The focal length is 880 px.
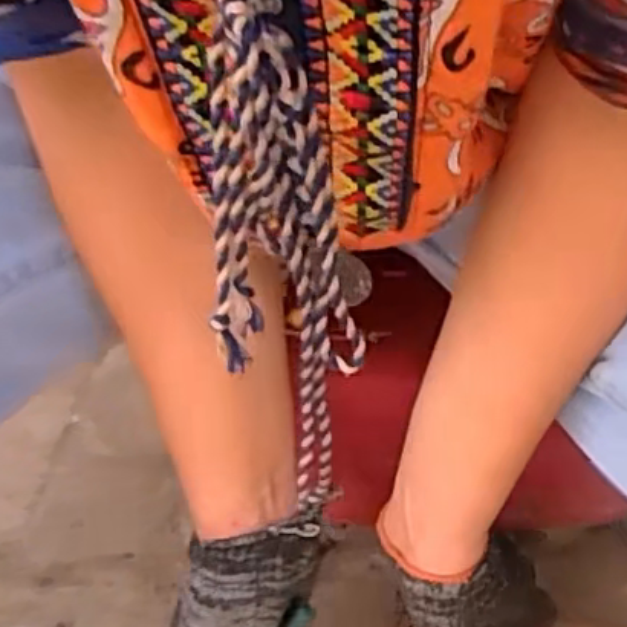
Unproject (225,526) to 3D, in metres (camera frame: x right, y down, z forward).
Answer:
(-0.042, 0.105, 0.430)

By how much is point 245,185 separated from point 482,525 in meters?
0.23

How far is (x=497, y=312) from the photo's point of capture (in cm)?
36.4

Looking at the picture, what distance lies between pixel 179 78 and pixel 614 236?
0.548ft

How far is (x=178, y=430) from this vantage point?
42.2 centimetres

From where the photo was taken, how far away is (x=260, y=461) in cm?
43.6

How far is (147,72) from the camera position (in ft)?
0.88

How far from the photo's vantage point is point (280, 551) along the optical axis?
440 mm

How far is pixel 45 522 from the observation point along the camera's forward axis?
0.73 meters

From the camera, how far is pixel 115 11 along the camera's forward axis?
250 mm

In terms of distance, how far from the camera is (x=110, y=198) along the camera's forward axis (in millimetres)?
376

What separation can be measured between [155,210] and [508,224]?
0.462 ft

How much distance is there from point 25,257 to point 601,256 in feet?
0.79

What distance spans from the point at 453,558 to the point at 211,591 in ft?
0.40

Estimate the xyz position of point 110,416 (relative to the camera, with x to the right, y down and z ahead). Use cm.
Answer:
(-16.8, 9.2, 78.5)

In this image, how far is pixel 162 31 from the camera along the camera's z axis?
0.25 m

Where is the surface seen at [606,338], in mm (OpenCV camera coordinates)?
(123, 10, 356)
